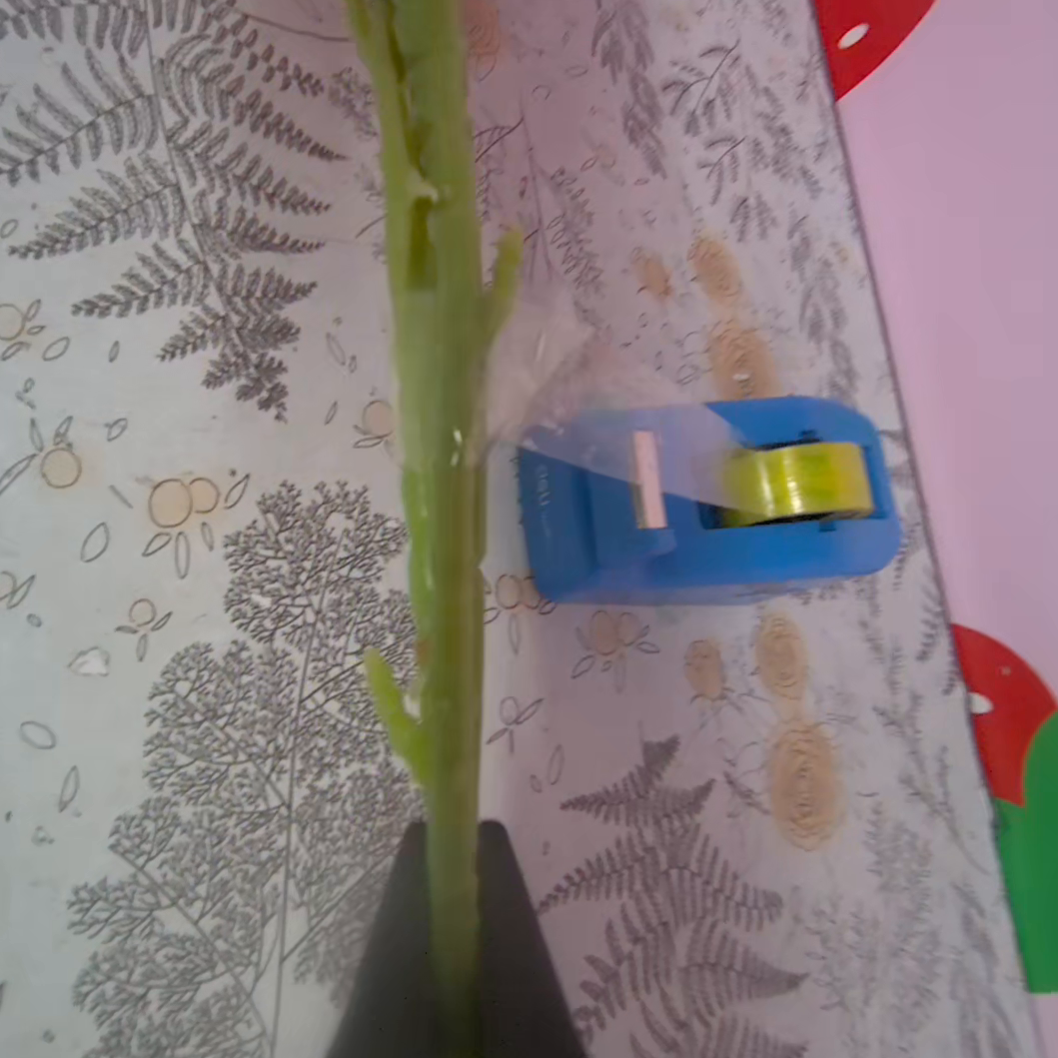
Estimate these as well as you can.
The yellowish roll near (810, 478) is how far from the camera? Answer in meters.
I'd estimate 0.192 meters.
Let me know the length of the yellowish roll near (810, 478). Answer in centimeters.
About 4.0 centimeters, I think.
